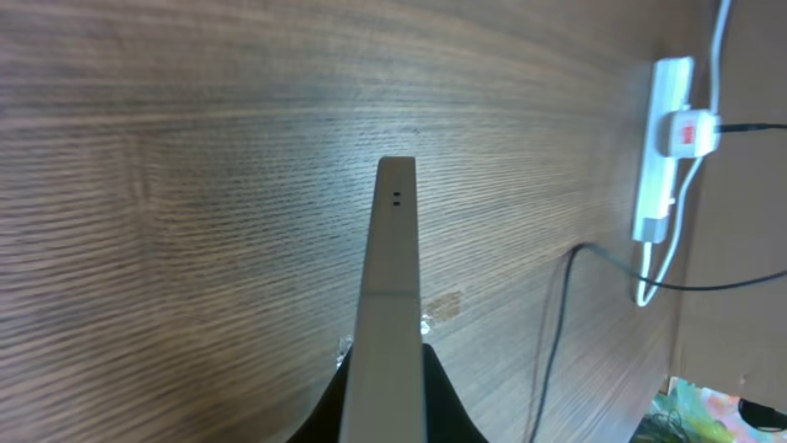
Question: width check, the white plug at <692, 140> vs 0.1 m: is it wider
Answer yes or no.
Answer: No

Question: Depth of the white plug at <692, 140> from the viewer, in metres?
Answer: The camera is separated from the white plug at <692, 140> by 0.400 m.

